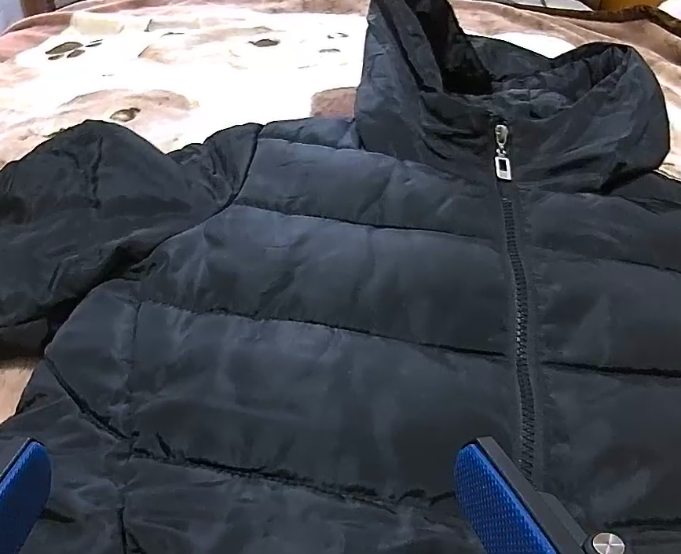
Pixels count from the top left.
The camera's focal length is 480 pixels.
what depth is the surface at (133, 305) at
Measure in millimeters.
222 millimeters.

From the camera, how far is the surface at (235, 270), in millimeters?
236 millimeters.

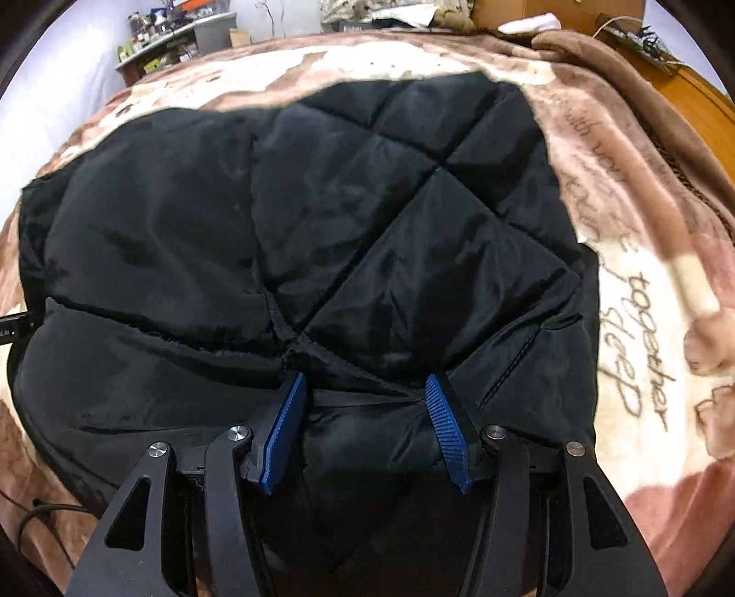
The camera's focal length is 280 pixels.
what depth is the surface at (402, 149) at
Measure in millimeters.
111 millimeters.

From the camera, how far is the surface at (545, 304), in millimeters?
118 millimeters.

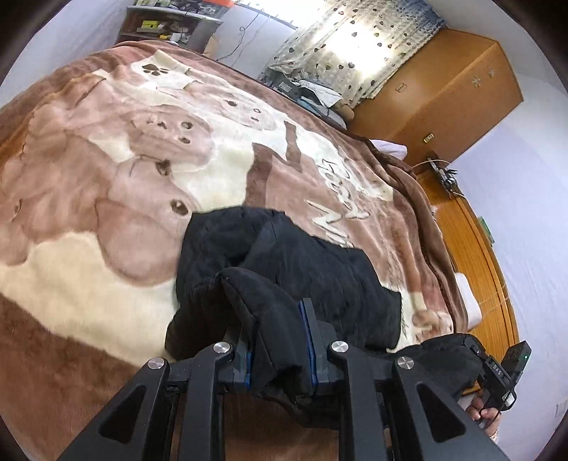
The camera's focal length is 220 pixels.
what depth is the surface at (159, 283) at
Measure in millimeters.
292 millimeters.

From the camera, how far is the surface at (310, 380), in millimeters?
69 millimeters.

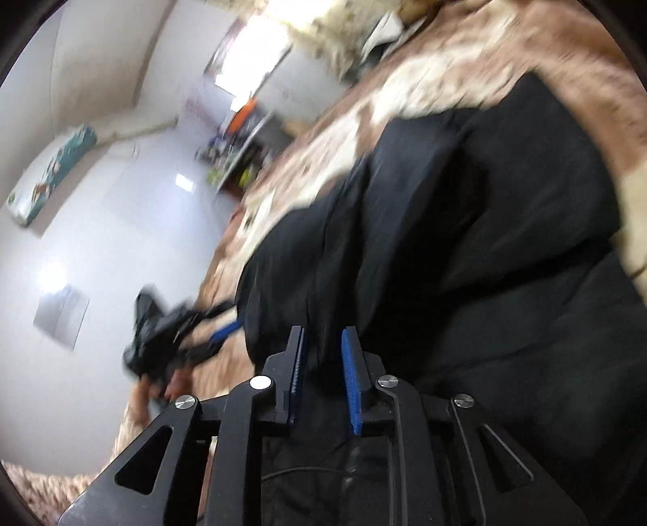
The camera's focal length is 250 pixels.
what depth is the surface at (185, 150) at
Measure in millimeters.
1827 millimeters.

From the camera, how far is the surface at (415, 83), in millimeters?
413 millimeters.

